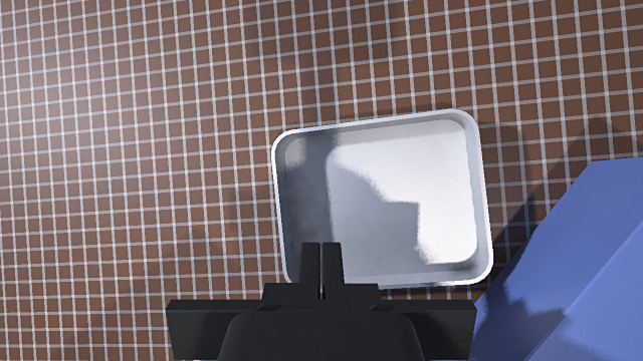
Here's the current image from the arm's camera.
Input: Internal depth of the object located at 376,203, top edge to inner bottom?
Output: about 2.1 centimeters
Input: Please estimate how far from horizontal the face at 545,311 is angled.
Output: about 90 degrees
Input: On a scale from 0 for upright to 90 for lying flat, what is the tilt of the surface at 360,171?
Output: about 90 degrees
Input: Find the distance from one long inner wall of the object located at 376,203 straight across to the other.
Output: about 8.3 centimeters
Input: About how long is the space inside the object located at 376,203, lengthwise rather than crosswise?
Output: about 10.3 centimeters
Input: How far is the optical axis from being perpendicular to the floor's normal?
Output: about 80 degrees
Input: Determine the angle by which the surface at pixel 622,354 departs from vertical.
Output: about 90 degrees
